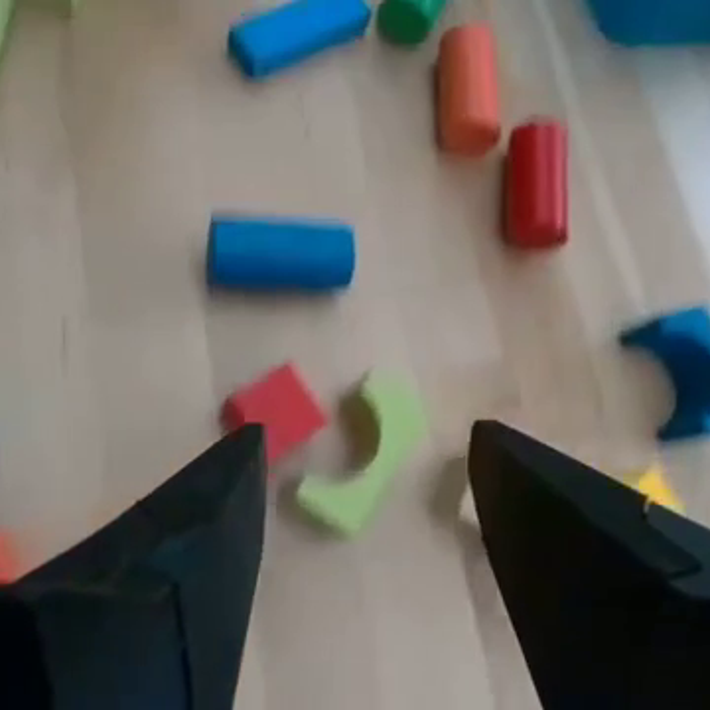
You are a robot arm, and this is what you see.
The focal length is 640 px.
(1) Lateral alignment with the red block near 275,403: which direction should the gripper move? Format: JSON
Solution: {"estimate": "left"}
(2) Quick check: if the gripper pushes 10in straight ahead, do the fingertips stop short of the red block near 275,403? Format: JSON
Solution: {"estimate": false}
